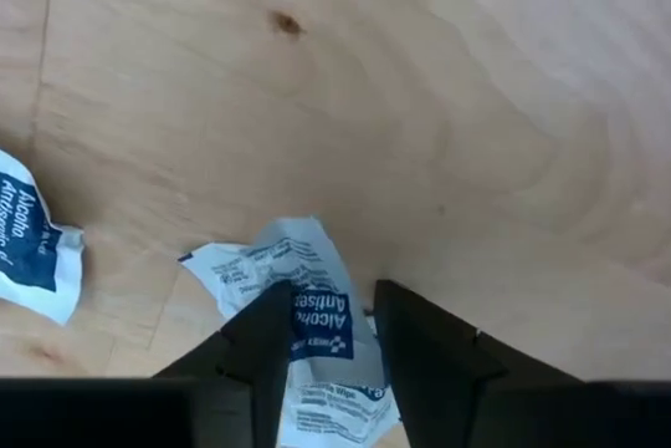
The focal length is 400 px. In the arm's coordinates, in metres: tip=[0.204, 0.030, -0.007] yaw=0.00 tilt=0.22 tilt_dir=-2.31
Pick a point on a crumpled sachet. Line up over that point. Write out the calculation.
Crumpled sachet: at (310, 326)
Going straight down, the gripper lands at: (330, 294)
Error right in the picture ≈ -0.005 m
Error up in the picture ≈ -0.005 m
Picture right, in the arm's axes = (cos(yaw), sin(yaw)) = (cos(0.00), sin(0.00)) = (1.000, 0.000)
Picture up, in the arm's axes = (-sin(yaw), cos(yaw)) = (0.000, 1.000)
Move = error right * picture right + error up * picture up = -0.005 * (1.000, 0.000) + (-0.005) * (0.000, 1.000) = (-0.005, -0.005) m
Goal = tip + move = (0.204, 0.030) + (-0.005, -0.005) = (0.199, 0.025) m
Length of the move = sqrt((-0.005)^2 + (-0.005)^2) = 0.007 m
Already lined up (within 0.02 m)? 0.007 < 0.02, so yes
